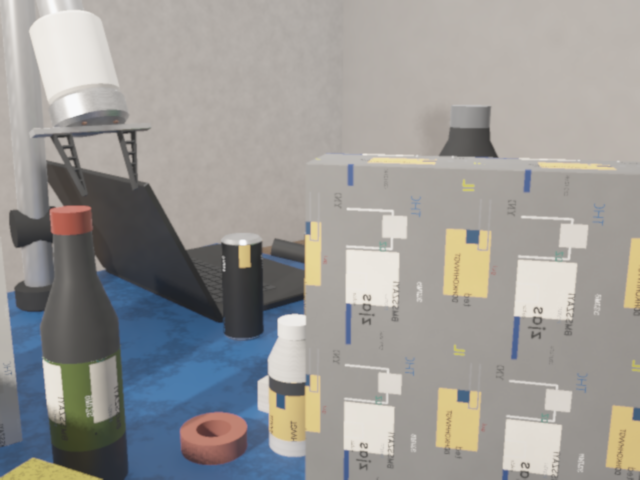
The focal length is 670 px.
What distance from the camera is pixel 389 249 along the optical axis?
0.368 metres

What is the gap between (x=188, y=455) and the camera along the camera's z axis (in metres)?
0.595

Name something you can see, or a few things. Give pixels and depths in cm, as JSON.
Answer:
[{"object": "bottle", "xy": [82, 356], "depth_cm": 52.0}]

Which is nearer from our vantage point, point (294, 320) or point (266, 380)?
point (294, 320)

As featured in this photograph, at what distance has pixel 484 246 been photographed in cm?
35.6

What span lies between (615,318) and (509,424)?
0.271 feet

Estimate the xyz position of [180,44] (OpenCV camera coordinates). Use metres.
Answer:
(-0.733, -1.027, 3.528)

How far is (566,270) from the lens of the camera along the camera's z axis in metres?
0.350

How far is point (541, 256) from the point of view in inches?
13.82

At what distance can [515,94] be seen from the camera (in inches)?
132.15

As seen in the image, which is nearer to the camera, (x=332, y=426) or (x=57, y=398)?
(x=332, y=426)

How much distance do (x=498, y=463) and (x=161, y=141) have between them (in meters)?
3.373

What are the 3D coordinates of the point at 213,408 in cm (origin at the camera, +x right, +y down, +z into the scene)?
(-11.0, 17.4, 69.2)

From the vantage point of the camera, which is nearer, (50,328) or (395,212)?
(395,212)

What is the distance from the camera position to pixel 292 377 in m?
0.586

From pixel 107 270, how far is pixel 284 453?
26.75 inches

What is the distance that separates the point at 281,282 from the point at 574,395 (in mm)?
750

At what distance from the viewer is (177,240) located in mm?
863
